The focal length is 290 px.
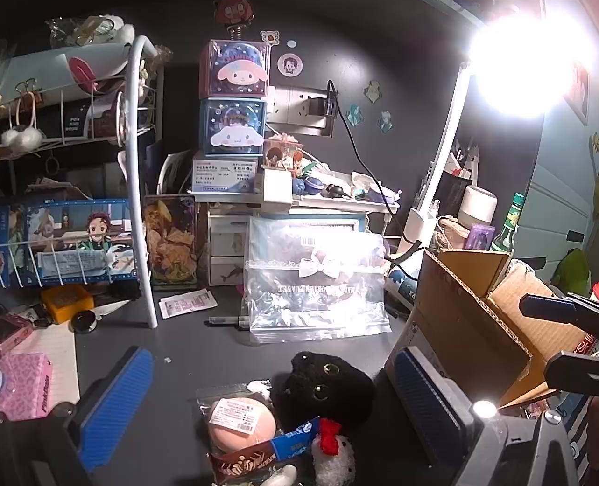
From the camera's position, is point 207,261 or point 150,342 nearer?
point 150,342

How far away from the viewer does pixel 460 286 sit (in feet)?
0.72

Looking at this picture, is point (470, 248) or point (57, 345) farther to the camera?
point (470, 248)

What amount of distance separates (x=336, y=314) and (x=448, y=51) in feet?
2.27

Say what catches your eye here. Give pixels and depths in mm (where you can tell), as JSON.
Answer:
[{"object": "packaged pink puff", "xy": [240, 423], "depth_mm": 231}, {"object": "black cat plush", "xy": [324, 390], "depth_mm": 259}, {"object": "clear zip bag", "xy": [313, 276]}, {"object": "pink box", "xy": [25, 385]}, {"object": "bright lamp", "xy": [509, 66]}, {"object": "dark desk", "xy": [182, 360], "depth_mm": 308}]

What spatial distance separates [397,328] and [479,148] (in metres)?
0.56

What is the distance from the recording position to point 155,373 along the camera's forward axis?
0.922ft

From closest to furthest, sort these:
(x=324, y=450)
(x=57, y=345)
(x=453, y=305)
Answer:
(x=324, y=450) < (x=453, y=305) < (x=57, y=345)

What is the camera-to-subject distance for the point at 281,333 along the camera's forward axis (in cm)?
36.9

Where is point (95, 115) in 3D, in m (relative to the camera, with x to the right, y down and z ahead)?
(-0.211, -0.142, 0.225)

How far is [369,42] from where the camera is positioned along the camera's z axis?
0.50 meters

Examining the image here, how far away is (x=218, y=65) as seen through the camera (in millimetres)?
325

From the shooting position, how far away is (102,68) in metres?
0.20

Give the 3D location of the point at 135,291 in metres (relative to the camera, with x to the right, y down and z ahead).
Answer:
(-0.254, 0.073, 0.386)

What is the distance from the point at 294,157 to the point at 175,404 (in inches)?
15.51

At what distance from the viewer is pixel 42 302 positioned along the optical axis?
0.29 metres

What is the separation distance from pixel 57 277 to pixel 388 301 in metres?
0.52

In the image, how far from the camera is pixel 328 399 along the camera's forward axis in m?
0.25
